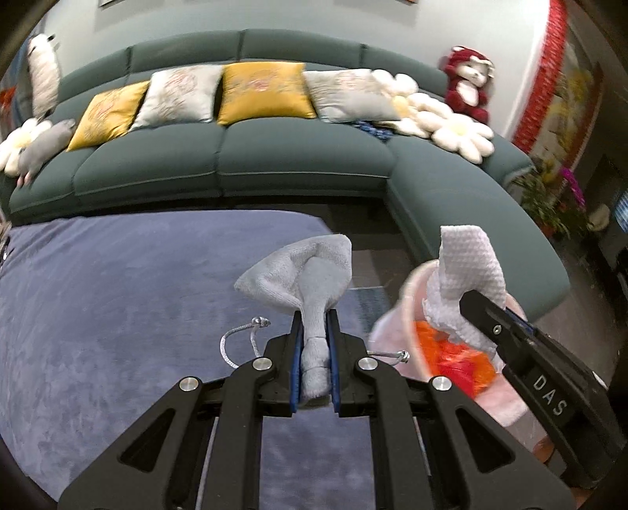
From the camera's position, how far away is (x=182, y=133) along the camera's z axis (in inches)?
31.29

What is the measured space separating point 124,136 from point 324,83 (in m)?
0.996

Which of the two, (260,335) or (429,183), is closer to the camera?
(260,335)

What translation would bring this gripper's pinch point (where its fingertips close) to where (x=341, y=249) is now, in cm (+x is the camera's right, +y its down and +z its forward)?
(1.6, -3.8, 0.8)

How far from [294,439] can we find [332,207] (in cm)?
113.4

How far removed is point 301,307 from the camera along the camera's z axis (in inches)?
4.40

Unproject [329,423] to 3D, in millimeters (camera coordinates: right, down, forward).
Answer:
(17, 194, 228)

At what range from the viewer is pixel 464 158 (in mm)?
1088

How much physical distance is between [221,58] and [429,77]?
4.416 ft

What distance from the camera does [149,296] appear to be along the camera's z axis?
29.6cm

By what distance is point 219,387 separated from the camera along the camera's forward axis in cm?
7.1

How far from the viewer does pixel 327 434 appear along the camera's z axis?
0.219 metres

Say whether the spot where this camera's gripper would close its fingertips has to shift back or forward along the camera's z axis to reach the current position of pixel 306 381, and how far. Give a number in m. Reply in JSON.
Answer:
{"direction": "back", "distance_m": 0.046}

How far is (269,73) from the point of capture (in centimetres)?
91.4

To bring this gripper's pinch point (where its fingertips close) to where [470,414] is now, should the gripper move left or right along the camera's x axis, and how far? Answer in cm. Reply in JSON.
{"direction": "right", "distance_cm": 4.7}

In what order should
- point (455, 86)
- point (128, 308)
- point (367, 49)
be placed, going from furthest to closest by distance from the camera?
point (455, 86) > point (367, 49) > point (128, 308)

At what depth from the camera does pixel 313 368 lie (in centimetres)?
8.8

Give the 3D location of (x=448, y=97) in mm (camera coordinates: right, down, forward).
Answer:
(949, -1116, 1254)

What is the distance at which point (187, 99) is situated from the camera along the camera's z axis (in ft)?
2.702

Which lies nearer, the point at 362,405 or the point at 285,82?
the point at 362,405

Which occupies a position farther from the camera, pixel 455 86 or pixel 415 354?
pixel 455 86

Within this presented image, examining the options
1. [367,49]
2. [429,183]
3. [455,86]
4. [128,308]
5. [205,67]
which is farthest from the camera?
[455,86]

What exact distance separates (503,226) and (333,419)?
85.9 centimetres

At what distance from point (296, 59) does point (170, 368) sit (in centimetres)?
149.7

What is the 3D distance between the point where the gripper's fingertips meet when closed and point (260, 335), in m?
0.190

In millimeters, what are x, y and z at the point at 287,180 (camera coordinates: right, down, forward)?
(-101, -279, 874)

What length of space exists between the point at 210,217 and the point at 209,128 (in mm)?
679
